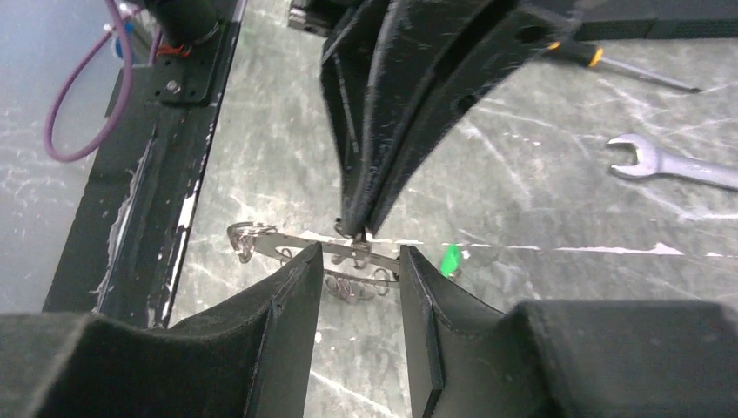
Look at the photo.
Q: To line up the gripper with the screwdriver at [580, 52], which way, right or left, should the gripper be moved in the camera's view?
A: right
Q: Were the photo reflected across its horizontal midline, where would the wrench at [657, 161] end up, right or left?
A: right
Q: If this photo were rotated 180 degrees, which would then sit nearer the bottom edge, the wrench at [657, 161] or the screwdriver at [580, 52]?
A: the screwdriver
Q: Relative to the wrench at [657, 161], is the camera's pointing error a rightward one?
A: no
